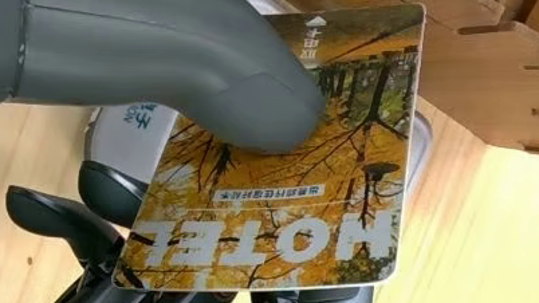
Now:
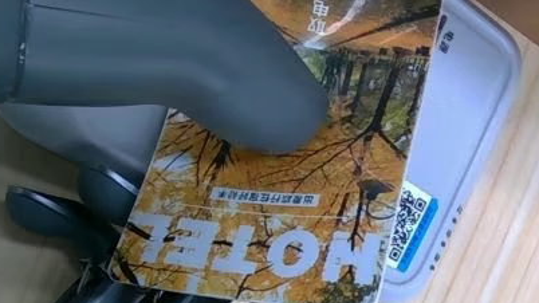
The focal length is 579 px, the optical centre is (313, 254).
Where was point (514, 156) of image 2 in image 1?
[427, 189]
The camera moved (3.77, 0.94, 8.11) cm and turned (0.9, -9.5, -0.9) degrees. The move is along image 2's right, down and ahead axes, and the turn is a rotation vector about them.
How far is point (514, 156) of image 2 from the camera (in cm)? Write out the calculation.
In image 1: (427, 189)
Lens distortion: small
Corrected for the turn = (427, 189) rotated by (-0.9, 9.5, 0.9) degrees = (532, 198)
Parallax in y = 198 - 156 = 42 px
Pixels from centre = 198 - 254 = -56 px
Depth = (focal length × move down - pixels from centre × move ahead) / parallax = (579 × 0.94 - (-56) × 8.11) / 42 = (544.26 - (-454.16)) / 42 = 998.42 / 42 = 23.8 cm
